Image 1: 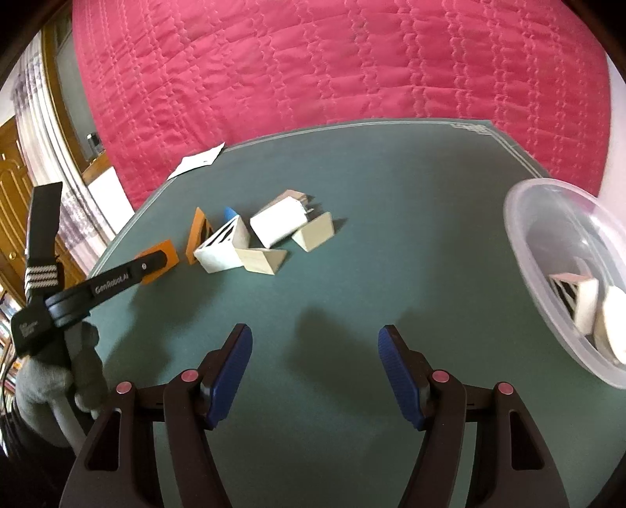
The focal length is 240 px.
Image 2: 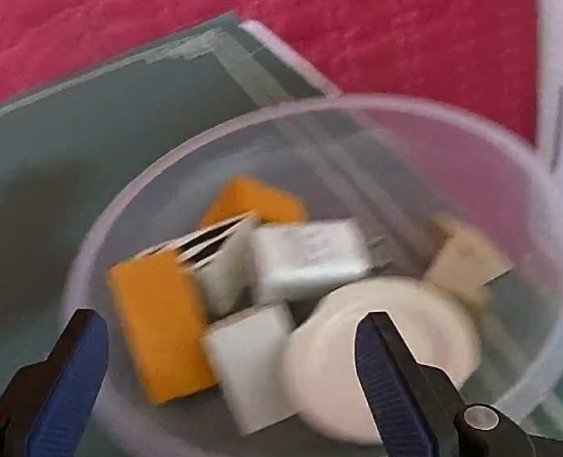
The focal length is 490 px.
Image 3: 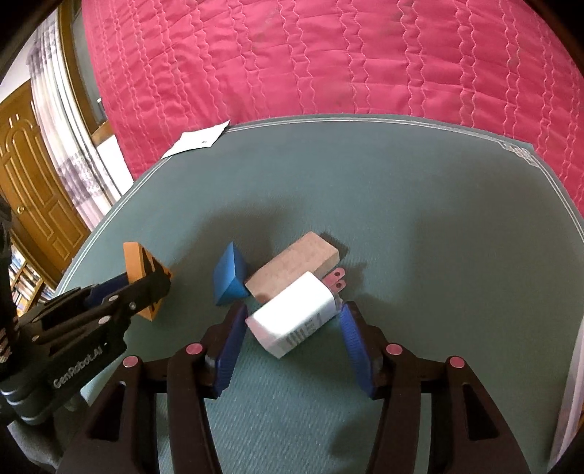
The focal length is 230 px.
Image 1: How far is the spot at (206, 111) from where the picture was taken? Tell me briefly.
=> Somewhere near 0.479 meters.
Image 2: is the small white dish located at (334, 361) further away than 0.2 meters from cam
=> no
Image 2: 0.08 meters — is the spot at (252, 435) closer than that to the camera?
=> no
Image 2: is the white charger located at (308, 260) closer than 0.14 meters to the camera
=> no
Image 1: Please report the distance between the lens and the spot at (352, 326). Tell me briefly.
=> That's 0.153 meters.
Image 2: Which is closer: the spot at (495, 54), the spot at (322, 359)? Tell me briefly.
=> That would be the spot at (322, 359).
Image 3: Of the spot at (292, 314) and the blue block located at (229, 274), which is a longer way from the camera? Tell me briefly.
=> The blue block located at (229, 274) is farther.
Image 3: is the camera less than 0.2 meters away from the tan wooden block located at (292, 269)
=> yes
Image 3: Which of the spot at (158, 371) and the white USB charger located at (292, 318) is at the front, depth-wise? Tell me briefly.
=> The closer one is the spot at (158, 371).
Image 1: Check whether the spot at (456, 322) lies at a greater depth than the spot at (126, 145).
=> no
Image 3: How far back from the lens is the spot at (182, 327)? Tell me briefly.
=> Roughly 0.142 meters from the viewpoint.
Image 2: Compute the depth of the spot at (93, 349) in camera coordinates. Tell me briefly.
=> It's roughly 0.101 meters from the lens.
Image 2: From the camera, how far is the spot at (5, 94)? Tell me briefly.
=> Close to 0.520 meters.
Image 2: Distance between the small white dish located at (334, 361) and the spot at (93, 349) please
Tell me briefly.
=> Roughly 0.094 meters in a straight line.
